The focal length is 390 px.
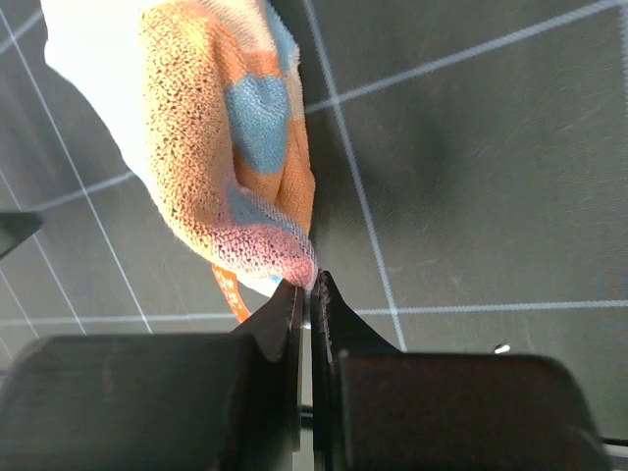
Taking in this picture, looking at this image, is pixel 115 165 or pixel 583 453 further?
pixel 115 165

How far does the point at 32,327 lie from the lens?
41.8cm

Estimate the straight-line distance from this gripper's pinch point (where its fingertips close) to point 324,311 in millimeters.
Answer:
50

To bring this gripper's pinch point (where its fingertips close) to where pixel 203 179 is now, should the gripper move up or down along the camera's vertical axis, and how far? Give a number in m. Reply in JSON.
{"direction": "up", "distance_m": 0.035}

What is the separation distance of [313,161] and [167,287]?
15.9cm

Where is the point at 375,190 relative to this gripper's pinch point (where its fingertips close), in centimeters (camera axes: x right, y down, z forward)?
(3.1, -3.9, 3.1)

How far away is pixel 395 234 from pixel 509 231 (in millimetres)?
49

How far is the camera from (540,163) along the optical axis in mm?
145

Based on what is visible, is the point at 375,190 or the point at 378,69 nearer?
the point at 378,69

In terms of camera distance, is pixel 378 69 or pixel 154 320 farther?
pixel 154 320

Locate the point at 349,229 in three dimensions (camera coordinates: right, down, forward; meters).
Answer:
(0.017, -0.003, 0.194)

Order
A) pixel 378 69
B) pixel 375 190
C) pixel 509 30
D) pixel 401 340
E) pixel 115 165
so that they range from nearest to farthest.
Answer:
pixel 509 30 < pixel 378 69 < pixel 375 190 < pixel 401 340 < pixel 115 165

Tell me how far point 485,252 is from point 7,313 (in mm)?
511

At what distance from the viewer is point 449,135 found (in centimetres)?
15.7

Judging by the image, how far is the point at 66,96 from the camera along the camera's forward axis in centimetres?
25.4

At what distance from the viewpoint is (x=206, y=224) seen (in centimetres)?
12.0

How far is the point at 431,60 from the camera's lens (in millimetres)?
149

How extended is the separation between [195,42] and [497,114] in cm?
11.2

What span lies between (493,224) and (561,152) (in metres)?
0.037

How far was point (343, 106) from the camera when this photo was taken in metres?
0.172

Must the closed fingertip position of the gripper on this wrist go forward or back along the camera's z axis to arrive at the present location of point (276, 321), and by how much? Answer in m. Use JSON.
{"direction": "back", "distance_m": 0.055}

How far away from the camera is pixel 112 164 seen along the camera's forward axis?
0.258 m

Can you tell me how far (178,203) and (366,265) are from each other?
10.9 centimetres

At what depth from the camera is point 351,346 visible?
0.079 metres

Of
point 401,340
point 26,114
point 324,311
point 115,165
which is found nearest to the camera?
point 324,311

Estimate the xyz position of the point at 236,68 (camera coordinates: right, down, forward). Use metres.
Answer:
(-0.028, -0.060, 0.137)

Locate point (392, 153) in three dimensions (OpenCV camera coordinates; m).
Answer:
(0.034, -0.036, 0.170)
